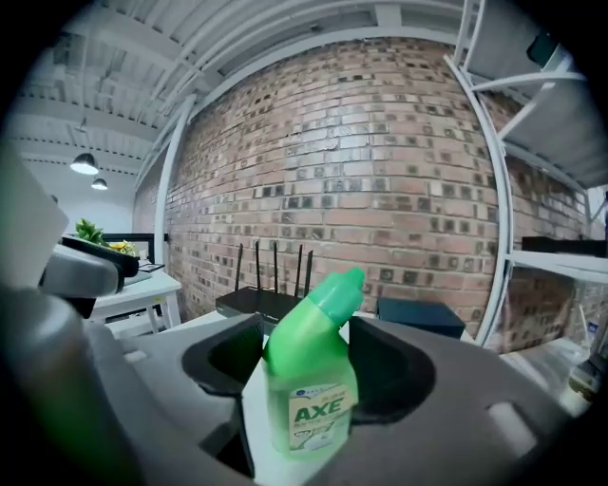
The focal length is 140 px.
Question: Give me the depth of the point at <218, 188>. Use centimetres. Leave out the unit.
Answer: 76.9

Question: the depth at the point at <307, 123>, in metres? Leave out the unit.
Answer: 0.532

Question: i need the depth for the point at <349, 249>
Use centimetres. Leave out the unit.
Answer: 48.3

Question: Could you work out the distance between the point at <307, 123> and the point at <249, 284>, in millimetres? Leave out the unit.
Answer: 806

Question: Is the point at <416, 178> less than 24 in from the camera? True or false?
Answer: true

